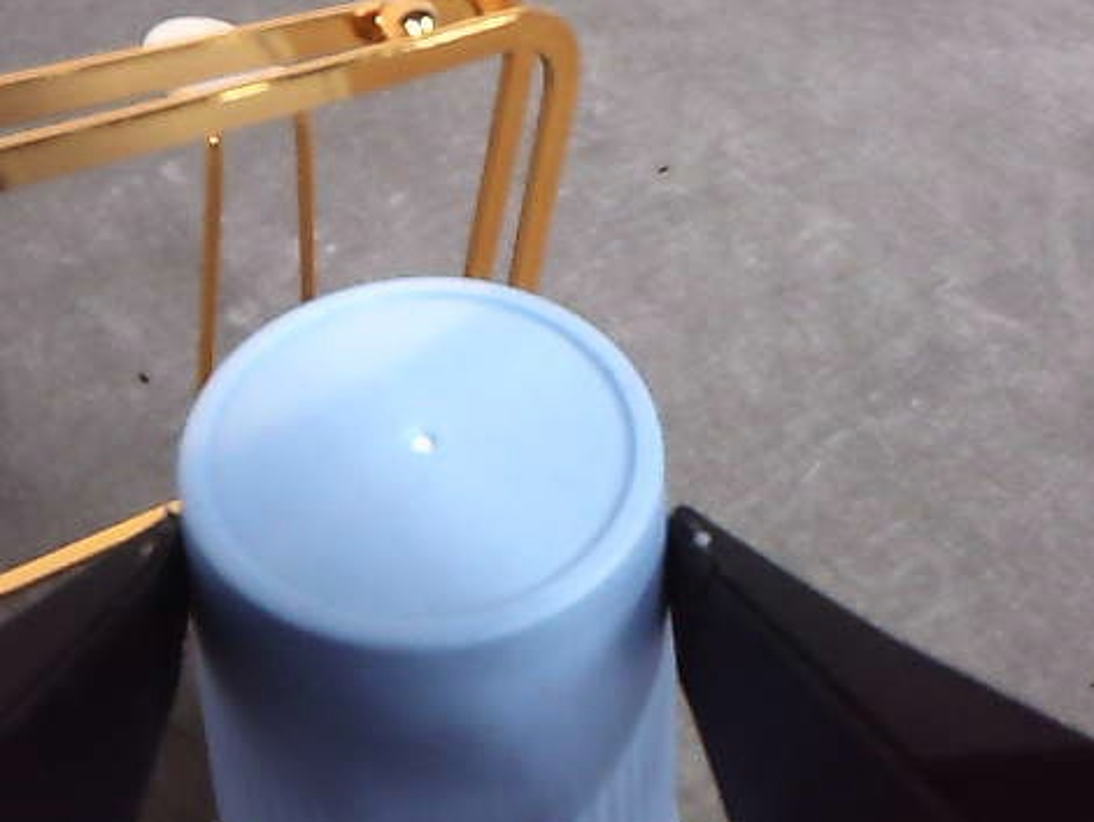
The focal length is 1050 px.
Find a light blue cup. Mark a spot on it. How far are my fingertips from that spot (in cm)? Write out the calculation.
Where the fingertips would meet: at (426, 548), depth ~ 13.3 cm
Light blue cup: at (422, 462), depth ~ 11.4 cm
Forward = object depth - fingertip depth = 11.4 - 13.3 = -1.9 cm
Right of the fingertips ~ 0.0 cm
Down from the fingertips ~ -1.3 cm
Straight-line distance = sqrt(forward**2 + right**2 + down**2) = sqrt((-1.9)**2 + 0.0**2 + (-1.3)**2) = 2.3 cm
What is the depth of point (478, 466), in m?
0.113
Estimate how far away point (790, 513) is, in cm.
31.4
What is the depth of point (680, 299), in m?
0.382
